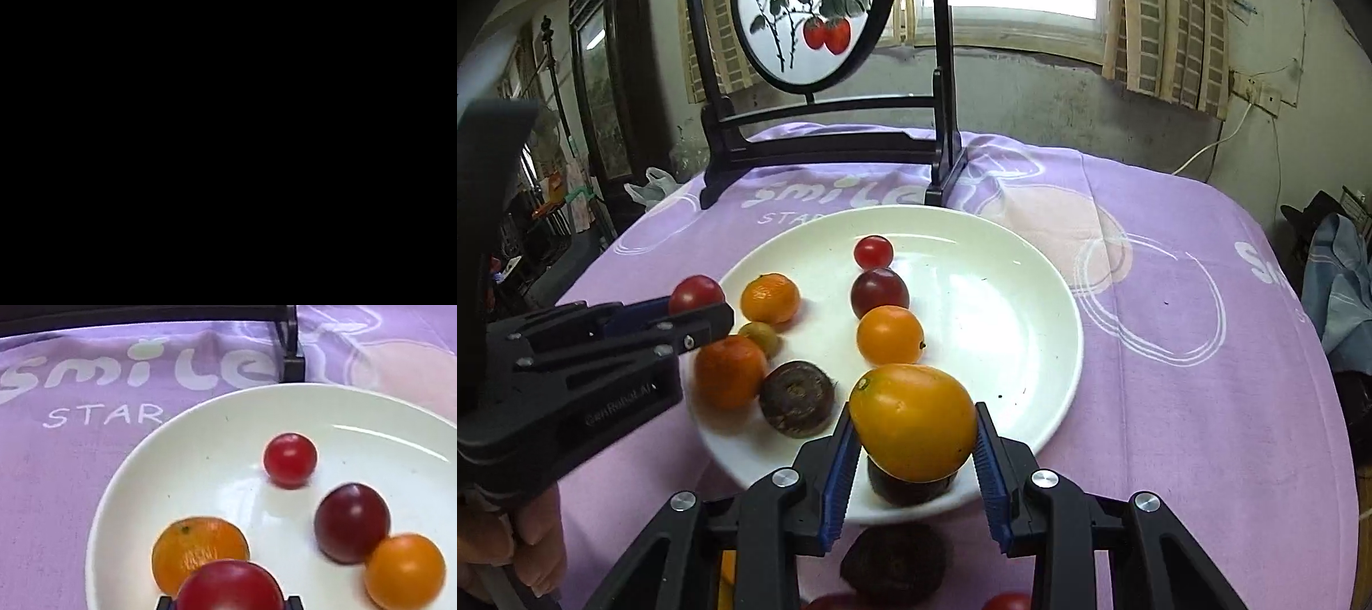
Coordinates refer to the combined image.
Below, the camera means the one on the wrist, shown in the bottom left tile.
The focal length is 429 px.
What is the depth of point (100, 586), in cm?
17.1
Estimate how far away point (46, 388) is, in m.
0.31
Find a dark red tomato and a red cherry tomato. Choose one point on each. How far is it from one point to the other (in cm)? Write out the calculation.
Dark red tomato: at (351, 522), depth: about 19.6 cm
Red cherry tomato: at (290, 459), depth: about 23.4 cm
Difference across the image: about 4.1 cm
Depth difference = 23.4 - 19.6 = 3.8 cm
Total distance = sqrt(difference across the image^2 + depth difference^2) = sqrt(4.1^2 + 3.8^2) = 5.6 cm
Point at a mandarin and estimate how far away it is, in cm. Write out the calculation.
Pixel: (196, 550)
Edges: (151, 571), (235, 526)
Span in the image = sqrt((235 - 151)^2 + (571 - 526)^2) = 95 px
True span: about 4.0 cm
Distance from the camera = focal length * true span / span in the image = 429 * 4.0 / 95 = 18.1 cm
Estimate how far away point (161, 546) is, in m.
0.18
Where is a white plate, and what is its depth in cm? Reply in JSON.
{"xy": [443, 437], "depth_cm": 25.6}
